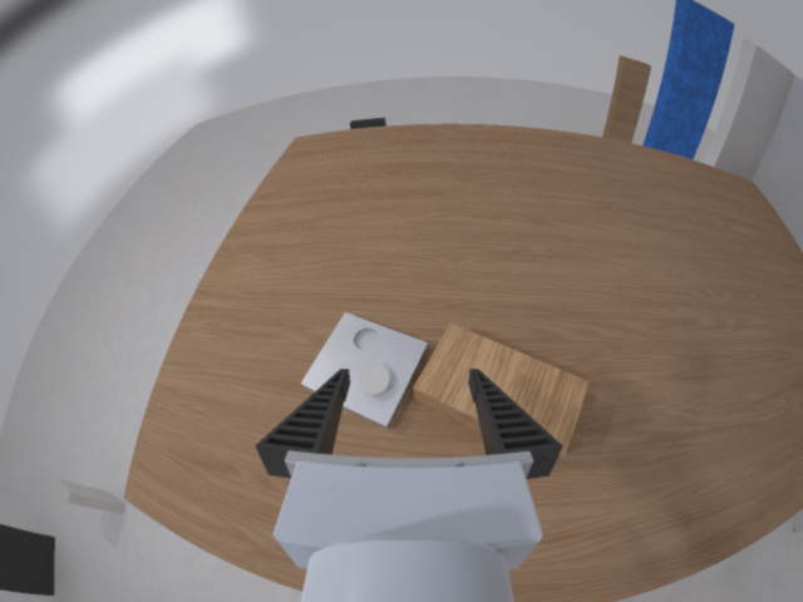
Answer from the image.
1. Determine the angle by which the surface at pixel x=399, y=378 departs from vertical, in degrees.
90
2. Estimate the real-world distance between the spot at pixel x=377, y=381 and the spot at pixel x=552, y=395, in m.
0.206
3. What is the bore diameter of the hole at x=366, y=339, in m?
0.034
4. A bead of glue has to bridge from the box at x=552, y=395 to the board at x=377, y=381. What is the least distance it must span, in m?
0.014
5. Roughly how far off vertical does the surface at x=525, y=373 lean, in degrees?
90
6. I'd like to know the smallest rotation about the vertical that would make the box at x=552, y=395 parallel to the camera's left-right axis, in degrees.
31
